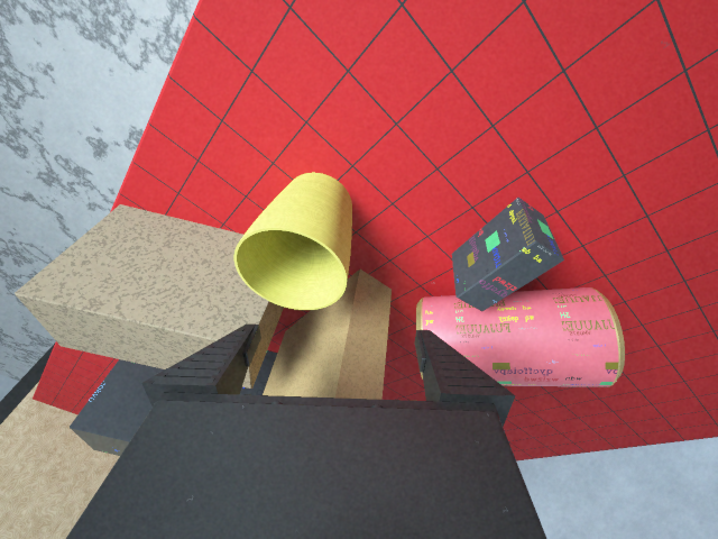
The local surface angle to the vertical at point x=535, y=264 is 90 degrees.
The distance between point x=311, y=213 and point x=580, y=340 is 17.5 cm.
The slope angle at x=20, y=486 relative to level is 90 degrees.
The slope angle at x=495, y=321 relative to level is 75 degrees.
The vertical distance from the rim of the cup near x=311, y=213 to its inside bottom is 6.5 cm.
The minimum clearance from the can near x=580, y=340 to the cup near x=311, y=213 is 7.1 cm.
